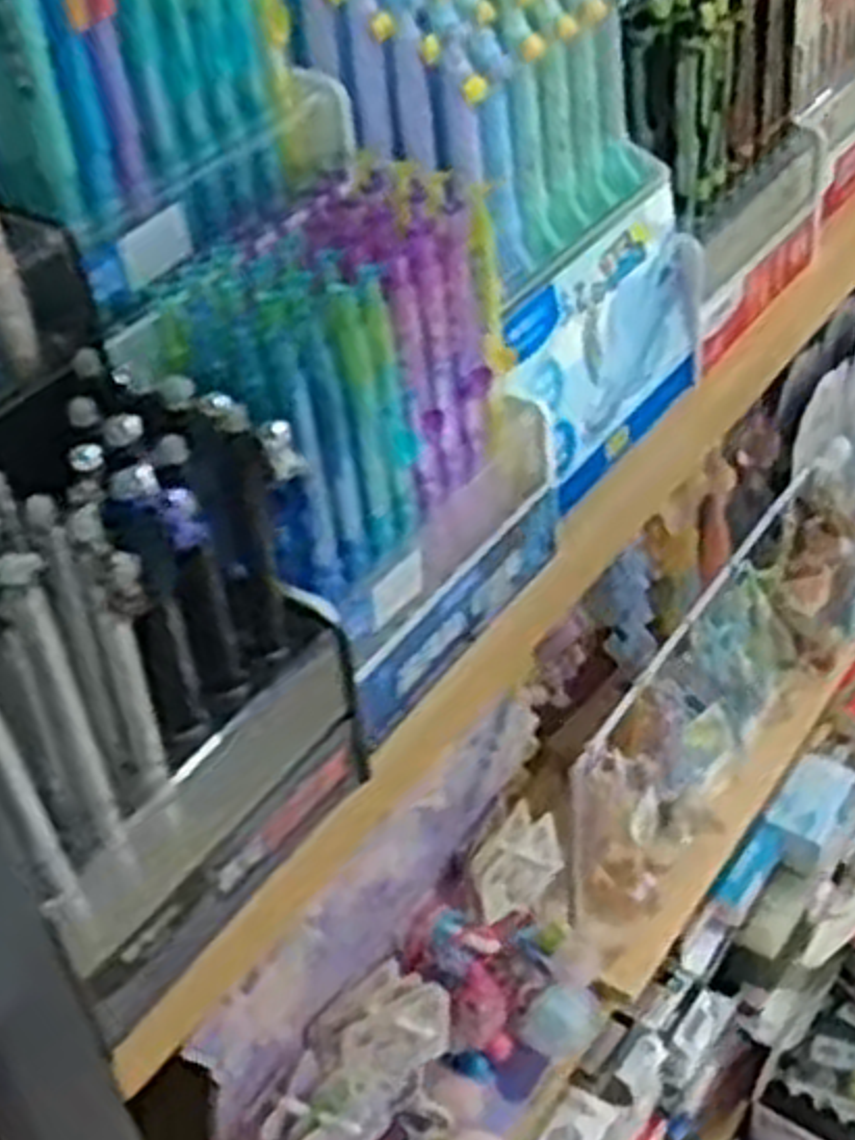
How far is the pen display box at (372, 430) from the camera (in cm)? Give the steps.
Endpoints: (199, 252), (465, 650)
Real size ~ 17.9 cm
Apparent size = sqrt((465 - 199)**2 + (650 - 252)**2) = 479 px
Focal length ~ 1520 px
Depth = focal length * real size / apparent size = 1520 * 17.9 / 479 = 56.8 cm
